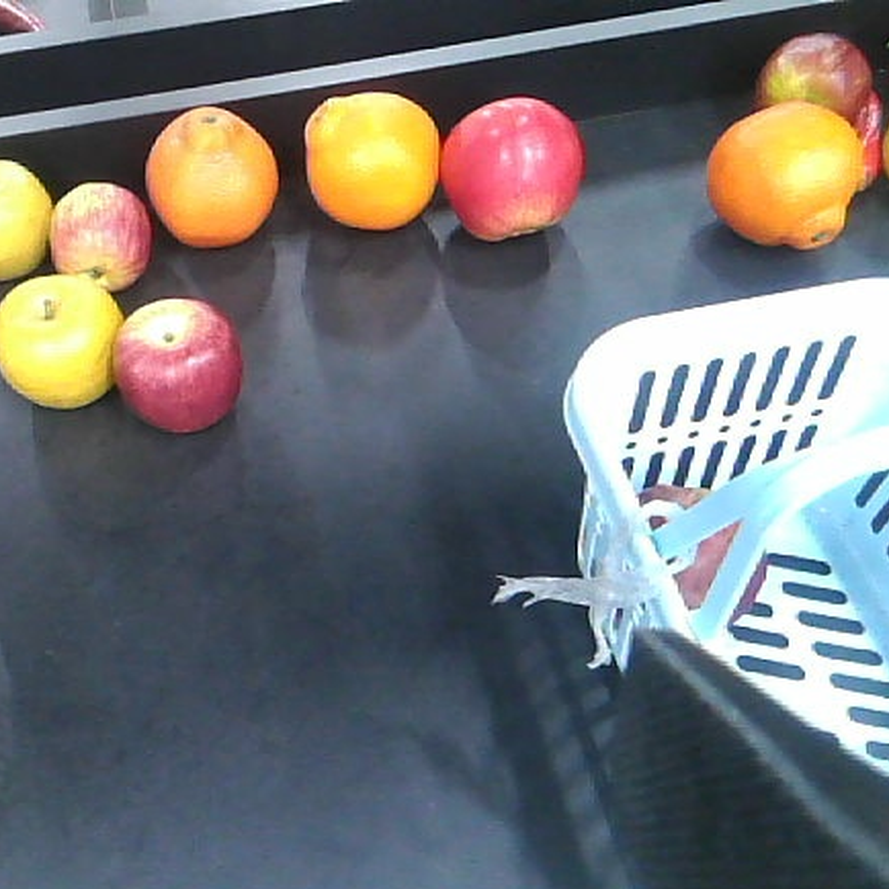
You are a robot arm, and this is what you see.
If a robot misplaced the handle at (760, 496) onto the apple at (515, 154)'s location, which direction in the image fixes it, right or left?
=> right
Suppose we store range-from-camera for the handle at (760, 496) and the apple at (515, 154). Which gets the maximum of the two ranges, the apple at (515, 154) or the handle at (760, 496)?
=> the apple
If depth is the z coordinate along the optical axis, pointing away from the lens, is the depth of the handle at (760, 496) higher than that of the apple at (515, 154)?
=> no
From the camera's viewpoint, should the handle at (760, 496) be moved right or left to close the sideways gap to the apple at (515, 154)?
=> left
